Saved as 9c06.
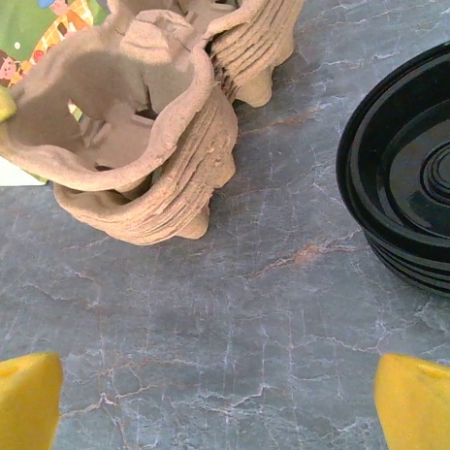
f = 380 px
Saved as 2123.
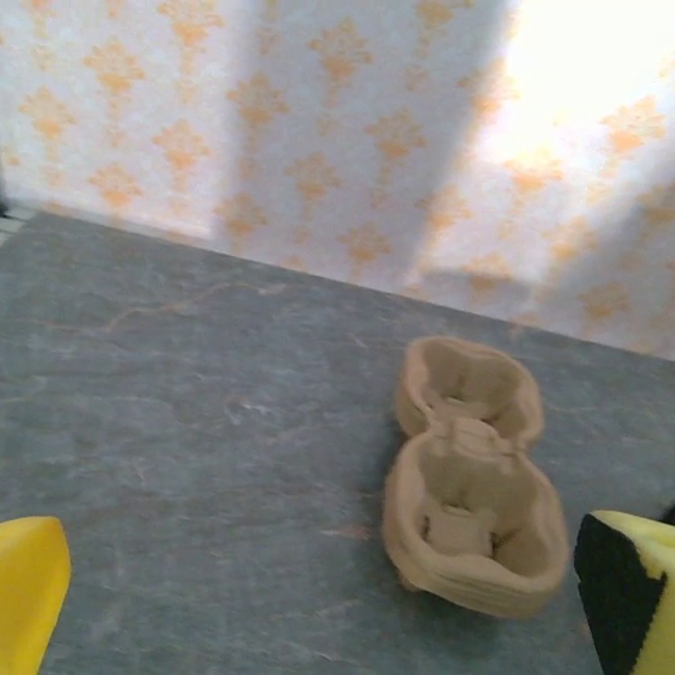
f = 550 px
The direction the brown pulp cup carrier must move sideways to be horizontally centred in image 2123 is left.
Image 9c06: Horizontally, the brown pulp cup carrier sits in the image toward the left.
